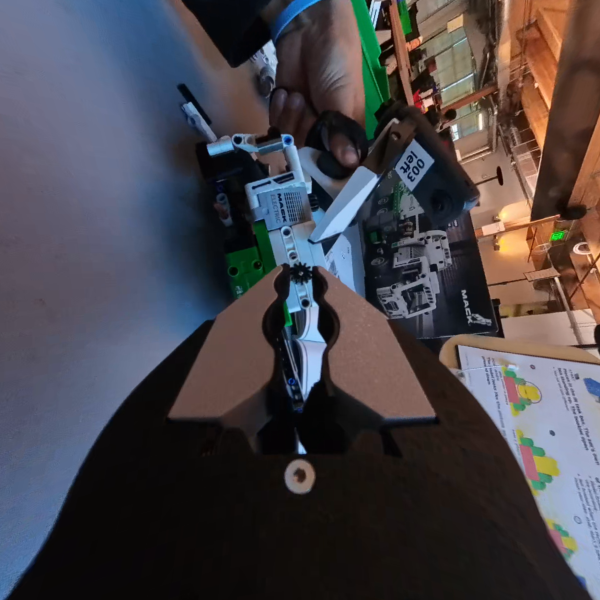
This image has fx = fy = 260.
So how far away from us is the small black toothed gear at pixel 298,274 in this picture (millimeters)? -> I'd say 153 mm.
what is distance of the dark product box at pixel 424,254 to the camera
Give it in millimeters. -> Somewhere near 455 mm.
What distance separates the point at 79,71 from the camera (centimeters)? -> Its depth is about 15.2 cm.
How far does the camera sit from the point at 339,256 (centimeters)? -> That's 41.3 cm.
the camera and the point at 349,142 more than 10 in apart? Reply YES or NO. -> NO
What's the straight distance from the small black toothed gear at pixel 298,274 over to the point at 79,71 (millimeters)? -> Around 174 mm, point to point.
